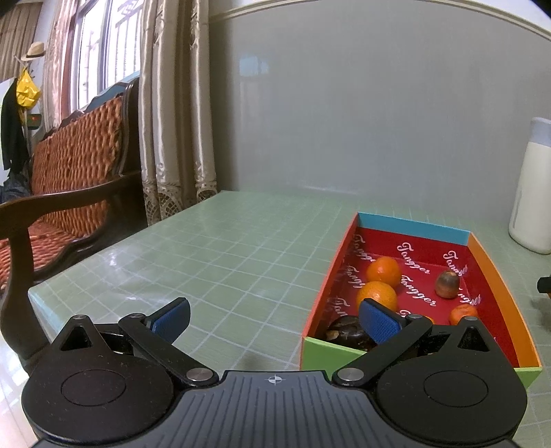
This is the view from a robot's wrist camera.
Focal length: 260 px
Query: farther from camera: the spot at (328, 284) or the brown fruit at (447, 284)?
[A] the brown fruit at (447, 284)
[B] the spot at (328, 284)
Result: [A]
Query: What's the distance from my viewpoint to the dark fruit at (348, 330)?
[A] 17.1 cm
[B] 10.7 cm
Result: [A]
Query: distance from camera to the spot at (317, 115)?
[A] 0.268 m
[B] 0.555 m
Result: [B]
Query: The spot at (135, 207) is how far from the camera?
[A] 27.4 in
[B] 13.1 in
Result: [A]
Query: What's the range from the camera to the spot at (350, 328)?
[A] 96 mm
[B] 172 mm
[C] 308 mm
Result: [B]
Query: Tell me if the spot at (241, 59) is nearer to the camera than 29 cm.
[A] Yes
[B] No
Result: [B]
